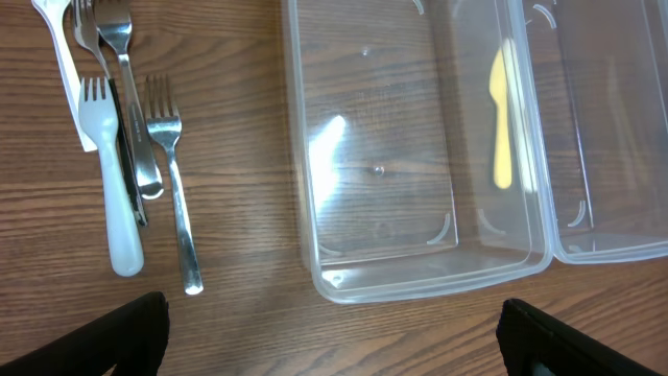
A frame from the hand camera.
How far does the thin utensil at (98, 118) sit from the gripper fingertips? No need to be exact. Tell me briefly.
That's about 258 millimeters.

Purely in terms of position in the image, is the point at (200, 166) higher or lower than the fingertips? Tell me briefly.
In the image, the point at (200, 166) appears higher than the fingertips.

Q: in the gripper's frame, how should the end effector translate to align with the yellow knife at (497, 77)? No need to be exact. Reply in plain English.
Needs 141 millimeters right and 30 millimeters up to point at the yellow knife at (497, 77).

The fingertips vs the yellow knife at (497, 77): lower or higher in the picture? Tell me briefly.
In the picture, the fingertips appear lower than the yellow knife at (497, 77).

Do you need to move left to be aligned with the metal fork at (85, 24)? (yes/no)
Yes

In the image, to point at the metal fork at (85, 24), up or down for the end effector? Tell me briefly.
Direction: up.

